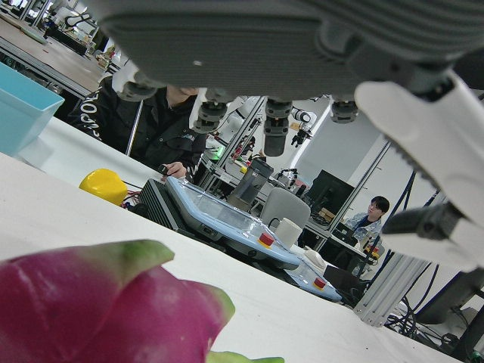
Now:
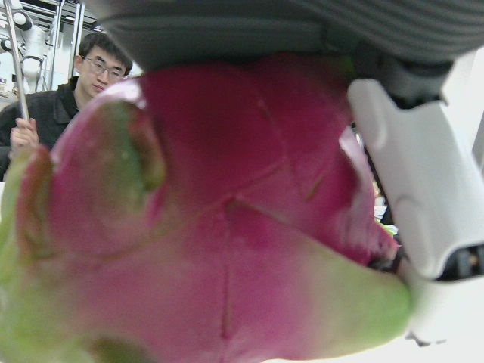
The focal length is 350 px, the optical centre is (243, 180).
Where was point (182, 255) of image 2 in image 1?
out of view
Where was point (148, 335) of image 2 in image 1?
out of view
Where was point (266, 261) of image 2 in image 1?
out of view
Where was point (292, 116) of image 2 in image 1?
out of view
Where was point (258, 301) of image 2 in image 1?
out of view
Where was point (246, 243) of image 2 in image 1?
out of view
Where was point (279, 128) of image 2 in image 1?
out of view
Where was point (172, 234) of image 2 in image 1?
out of view
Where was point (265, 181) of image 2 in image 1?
out of view
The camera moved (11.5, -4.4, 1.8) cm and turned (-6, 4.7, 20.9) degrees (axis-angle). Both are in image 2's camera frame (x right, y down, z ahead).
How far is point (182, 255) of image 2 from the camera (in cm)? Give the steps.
Match in image 1: out of view, so can't triangulate
Depth ≈ 9.0 cm
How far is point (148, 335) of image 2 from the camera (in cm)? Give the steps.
Match in image 1: out of view, so can't triangulate
Depth ≈ 9.0 cm
